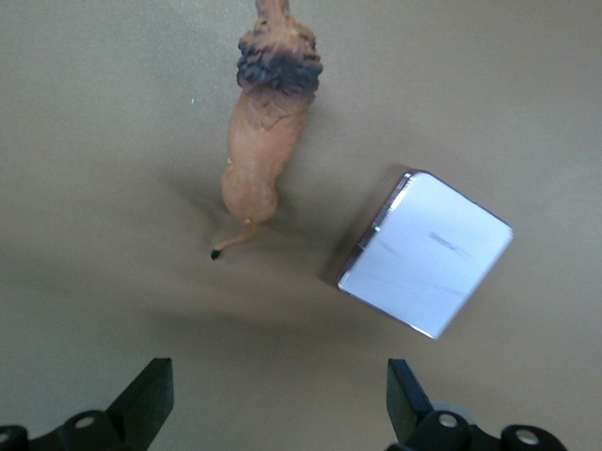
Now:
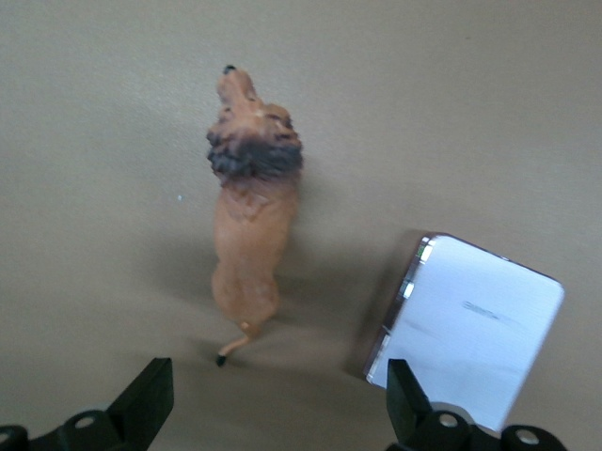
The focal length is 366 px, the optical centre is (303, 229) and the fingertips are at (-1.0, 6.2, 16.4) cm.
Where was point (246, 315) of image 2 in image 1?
[251, 213]
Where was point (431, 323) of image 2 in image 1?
[400, 246]
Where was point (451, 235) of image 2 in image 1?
[432, 174]
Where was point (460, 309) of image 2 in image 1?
[426, 238]
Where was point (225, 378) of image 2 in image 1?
[217, 271]
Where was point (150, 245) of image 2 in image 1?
[160, 142]
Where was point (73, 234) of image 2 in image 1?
[86, 120]
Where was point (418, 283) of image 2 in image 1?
[395, 211]
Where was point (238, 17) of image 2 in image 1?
out of view
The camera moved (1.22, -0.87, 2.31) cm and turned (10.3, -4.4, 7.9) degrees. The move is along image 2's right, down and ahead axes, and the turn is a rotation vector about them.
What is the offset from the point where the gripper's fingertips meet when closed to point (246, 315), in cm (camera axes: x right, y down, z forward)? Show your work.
In image 1: (251, 213)
Lens distortion: small
With the camera's turn undone = (251, 213) rotated by (-10.3, 4.4, -7.9) degrees = (282, 284)
Shift in x = 282 − 246 = 36 px
Pixels from centre = 282 − 303 = -21 px
Depth = (focal length × move right − pixels from centre × move ahead) / shift = (366 × 1.22 − (-21) × 2.31) / 36 = (446.52 − (-48.51)) / 36 = 495.03 / 36 = 13.8 cm
Right of the camera = (x − centre x) × depth / focal length = (246 − 303) × 13.8 / 366 = -2.1 cm
Down from the camera = (y − centre y) × depth / focal length = (315 − 229) × 13.8 / 366 = 3.2 cm
Offset = (right, down, depth) − fingertips = (-2.1, 3.2, 13.8) − (-1.0, 6.2, 16.4) = (-1.1, -3.0, -2.6) cm
Is that point where the fingertips would close? no
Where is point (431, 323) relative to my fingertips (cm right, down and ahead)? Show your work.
In image 1: (400, 246)
Lens distortion: small
With the camera's turn undone = (400, 246) rotated by (-10.3, 4.4, -7.9) degrees = (439, 298)
Shift in y = 298 − 323 = -25 px
Pixels from centre = 298 − 229 = 69 px
Depth = (focal length × move down − pixels from centre × move ahead) / shift = (366 × (-0.87) − 69 × 2.31) / (-25) = (-318.42 − 159.39) / (-25) = -477.81 / (-25) = 19.1 cm
Right of the camera = (x − centre x) × depth / focal length = (431 − 303) × 19.1 / 366 = 6.7 cm
Down from the camera = (y − centre y) × depth / focal length = (323 − 229) × 19.1 / 366 = 4.9 cm
Offset = (right, down, depth) − fingertips = (6.7, 4.9, 19.1) − (-1.0, 6.2, 16.4) = (7.7, -1.3, 2.7) cm
Is that point where the fingertips would close? no
